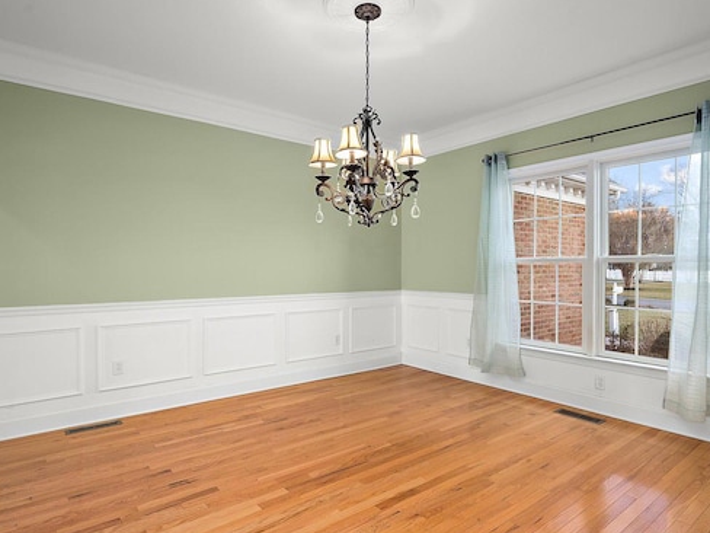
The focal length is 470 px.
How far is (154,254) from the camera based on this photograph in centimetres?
408

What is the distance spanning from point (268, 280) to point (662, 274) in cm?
348

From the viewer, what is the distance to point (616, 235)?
4.11 m

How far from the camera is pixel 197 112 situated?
4273 mm

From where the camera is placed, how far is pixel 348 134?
2751 millimetres

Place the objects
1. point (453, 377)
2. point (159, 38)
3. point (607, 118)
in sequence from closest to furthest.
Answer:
point (159, 38)
point (607, 118)
point (453, 377)

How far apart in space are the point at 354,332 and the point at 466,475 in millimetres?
2747

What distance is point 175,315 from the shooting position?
13.7ft

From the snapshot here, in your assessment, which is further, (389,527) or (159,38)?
(159,38)

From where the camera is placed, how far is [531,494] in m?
2.63

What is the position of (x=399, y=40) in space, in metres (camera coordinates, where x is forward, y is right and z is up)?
(3.27, 0.30, 1.56)

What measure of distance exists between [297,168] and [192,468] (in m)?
3.12

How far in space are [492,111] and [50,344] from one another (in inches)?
174

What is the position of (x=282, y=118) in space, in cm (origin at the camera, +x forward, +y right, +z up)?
(481, -74, 150)

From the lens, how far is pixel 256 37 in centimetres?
322

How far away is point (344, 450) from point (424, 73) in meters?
2.95

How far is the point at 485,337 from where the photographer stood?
4.79 m

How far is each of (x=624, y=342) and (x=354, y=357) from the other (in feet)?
8.96

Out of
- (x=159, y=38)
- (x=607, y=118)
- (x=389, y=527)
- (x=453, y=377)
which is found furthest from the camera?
(x=453, y=377)

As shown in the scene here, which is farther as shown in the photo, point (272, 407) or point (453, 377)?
point (453, 377)

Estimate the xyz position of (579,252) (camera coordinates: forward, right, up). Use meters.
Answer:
(4.37, 2.06, 0.13)

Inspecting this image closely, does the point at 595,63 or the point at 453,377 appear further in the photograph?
the point at 453,377

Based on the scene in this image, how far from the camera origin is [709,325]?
3310 millimetres
